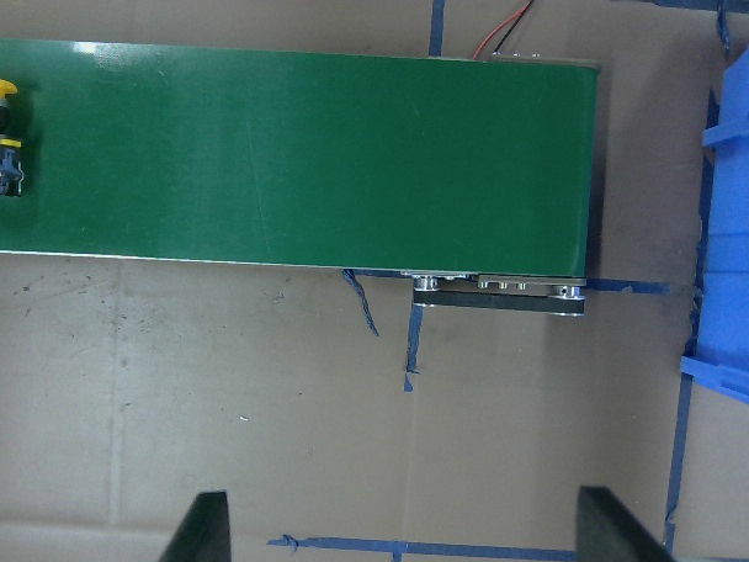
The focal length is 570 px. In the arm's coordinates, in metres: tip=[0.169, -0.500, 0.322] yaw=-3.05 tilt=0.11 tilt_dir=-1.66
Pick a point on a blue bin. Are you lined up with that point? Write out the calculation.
Blue bin: at (717, 364)
Going straight down, the gripper lands at: (365, 363)
Error right in the image ≈ 0.278 m
Error up in the image ≈ -0.003 m
Image right, in the arm's axes = (cos(yaw), sin(yaw)) = (cos(-3.05), sin(-3.05)) = (-0.996, -0.091)
Image up, in the arm's axes = (-sin(yaw), cos(yaw)) = (0.091, -0.996)
Move = error right · image right + error up · image up = 0.278 · (-0.996, -0.091) + (-0.003) · (0.091, -0.996) = (-0.277, -0.022) m
Goal = tip + move = (0.169, -0.500) + (-0.277, -0.022) = (-0.108, -0.522) m
Distance to move = √((-0.277)² + (-0.022)²) = 0.278 m
Lined up (within 0.02 m)? 0.278 ≥ 0.02, so no
